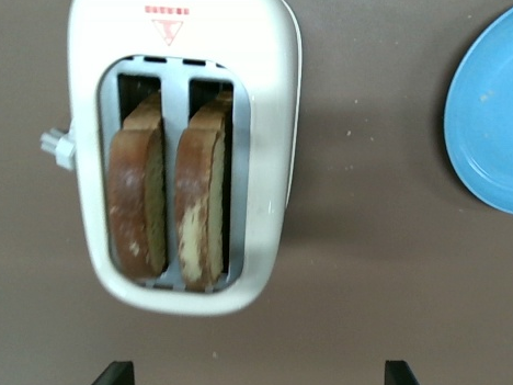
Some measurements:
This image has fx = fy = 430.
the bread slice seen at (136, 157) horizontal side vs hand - left
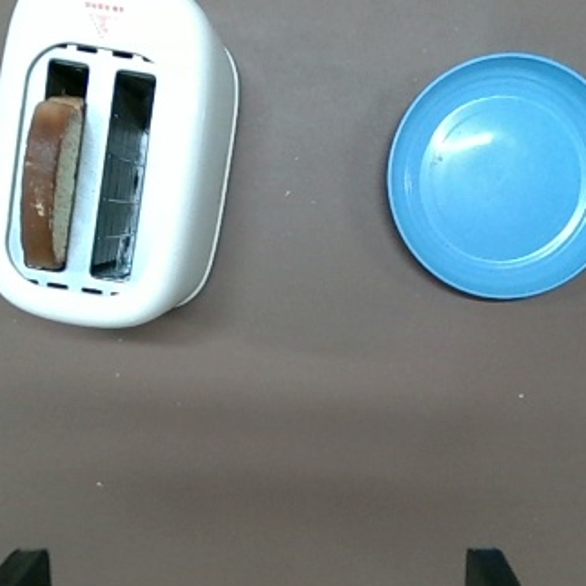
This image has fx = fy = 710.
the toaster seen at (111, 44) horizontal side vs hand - left
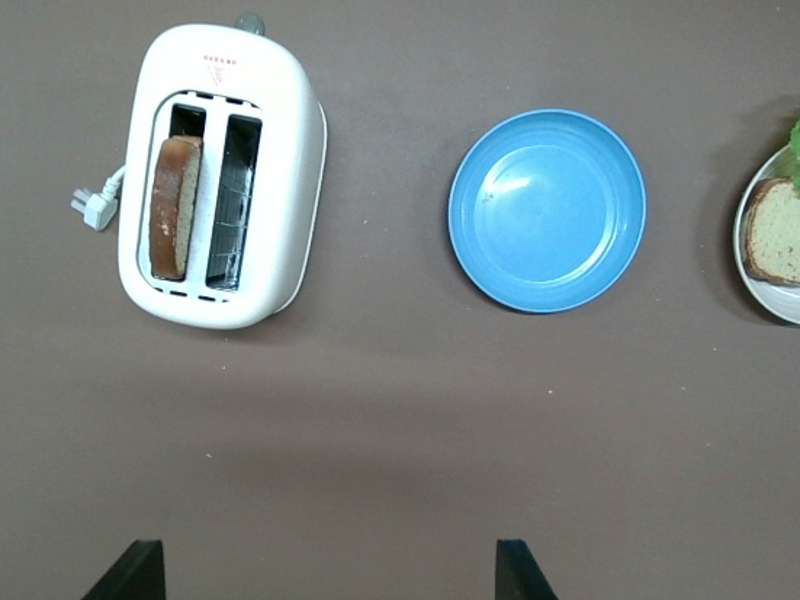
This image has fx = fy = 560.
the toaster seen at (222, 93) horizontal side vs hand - left
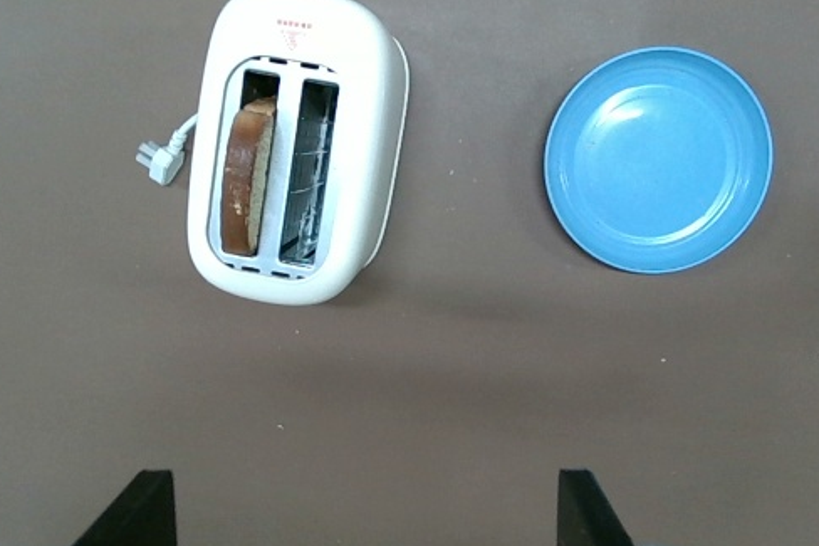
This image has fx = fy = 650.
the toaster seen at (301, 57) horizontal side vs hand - left
